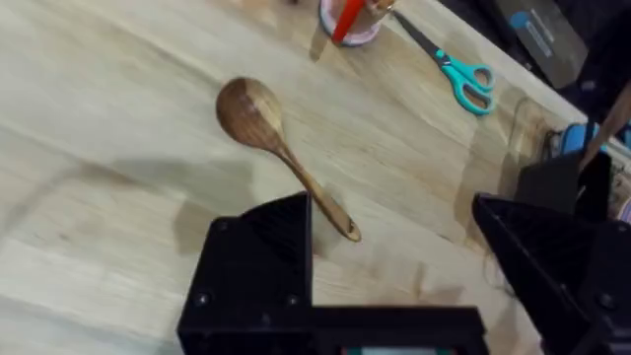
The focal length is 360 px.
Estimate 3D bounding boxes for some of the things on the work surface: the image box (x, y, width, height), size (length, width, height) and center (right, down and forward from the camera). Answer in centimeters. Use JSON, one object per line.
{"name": "wooden spoon", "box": [216, 78, 145, 164], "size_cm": [23.2, 6.6, 1.8], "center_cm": [-1.9, -1.8, 42.3]}

